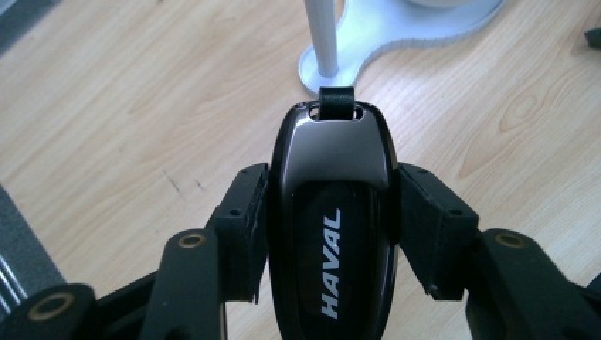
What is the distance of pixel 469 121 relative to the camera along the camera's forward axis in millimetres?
282

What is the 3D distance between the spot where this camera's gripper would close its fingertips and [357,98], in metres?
0.21

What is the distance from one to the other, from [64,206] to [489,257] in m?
0.39

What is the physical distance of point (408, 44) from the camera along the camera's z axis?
0.982 ft

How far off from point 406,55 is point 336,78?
74 mm

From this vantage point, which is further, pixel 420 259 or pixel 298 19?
pixel 298 19

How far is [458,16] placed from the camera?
0.29 meters

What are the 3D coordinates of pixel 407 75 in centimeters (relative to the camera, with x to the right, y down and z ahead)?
(10.6, -9.1, 29.8)

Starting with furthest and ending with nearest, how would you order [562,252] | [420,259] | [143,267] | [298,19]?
[298,19] > [143,267] > [562,252] > [420,259]

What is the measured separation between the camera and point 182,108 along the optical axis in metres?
0.33

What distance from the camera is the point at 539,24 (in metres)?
0.29

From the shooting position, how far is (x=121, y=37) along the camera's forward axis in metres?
0.35

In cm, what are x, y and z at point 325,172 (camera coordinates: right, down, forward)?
(0.8, 0.1, 9.1)

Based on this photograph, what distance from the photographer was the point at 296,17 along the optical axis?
0.33 meters

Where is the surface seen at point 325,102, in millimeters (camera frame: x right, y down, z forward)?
(8, -21, 95)

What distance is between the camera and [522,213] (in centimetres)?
26.3

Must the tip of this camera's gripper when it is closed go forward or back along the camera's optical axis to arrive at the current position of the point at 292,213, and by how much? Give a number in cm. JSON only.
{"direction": "back", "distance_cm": 2.0}

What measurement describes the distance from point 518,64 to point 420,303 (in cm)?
23.8

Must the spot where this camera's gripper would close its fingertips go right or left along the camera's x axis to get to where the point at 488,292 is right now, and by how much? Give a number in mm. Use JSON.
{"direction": "right", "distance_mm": 27}

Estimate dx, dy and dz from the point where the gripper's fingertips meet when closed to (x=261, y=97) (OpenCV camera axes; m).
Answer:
(-0.049, -0.081, 0.203)

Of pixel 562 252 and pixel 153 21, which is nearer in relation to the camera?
pixel 562 252

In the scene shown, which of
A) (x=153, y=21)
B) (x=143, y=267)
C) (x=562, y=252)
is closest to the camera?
(x=562, y=252)

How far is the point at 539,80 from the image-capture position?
0.28 m

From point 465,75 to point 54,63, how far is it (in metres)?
0.45

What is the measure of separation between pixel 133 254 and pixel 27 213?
13.7 cm

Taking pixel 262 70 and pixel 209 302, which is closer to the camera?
pixel 209 302
